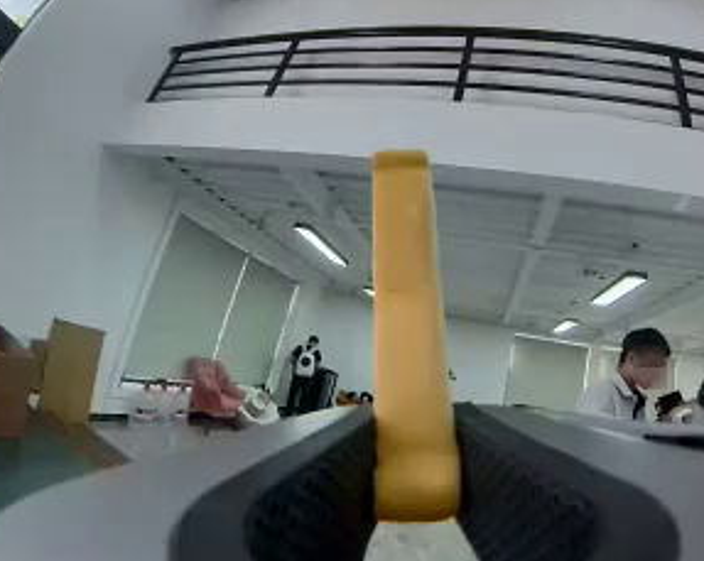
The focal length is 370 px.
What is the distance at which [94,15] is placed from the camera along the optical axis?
257.1cm

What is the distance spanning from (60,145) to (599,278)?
5.456 m

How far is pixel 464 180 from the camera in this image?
79.65 inches

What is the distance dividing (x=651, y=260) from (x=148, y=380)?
5.697 m

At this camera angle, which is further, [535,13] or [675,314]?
[675,314]

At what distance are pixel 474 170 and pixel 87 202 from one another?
3.430 m

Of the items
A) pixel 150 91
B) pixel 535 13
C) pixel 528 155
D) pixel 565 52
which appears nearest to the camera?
pixel 528 155

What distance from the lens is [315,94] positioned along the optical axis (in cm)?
267.4

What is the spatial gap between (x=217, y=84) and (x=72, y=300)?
243.3 centimetres

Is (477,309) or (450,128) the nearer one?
(450,128)

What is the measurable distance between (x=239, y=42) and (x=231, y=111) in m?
1.104

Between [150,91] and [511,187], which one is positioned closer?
[511,187]

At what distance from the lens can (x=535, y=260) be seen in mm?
3256

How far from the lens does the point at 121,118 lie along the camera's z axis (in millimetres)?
3137

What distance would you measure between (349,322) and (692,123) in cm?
659.5

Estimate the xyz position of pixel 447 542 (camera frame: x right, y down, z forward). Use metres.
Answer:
(0.824, 2.512, 3.122)

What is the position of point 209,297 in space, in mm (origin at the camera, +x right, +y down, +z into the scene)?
(-2010, 267, 5199)

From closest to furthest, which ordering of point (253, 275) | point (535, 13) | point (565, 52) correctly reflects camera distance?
point (565, 52) → point (535, 13) → point (253, 275)

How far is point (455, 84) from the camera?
221.0cm

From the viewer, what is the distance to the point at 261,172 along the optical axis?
3410 mm

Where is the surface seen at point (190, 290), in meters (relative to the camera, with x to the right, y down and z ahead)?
(-2.131, 0.159, 4.801)

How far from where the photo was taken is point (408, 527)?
3348 mm

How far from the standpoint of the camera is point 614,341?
19.788 ft
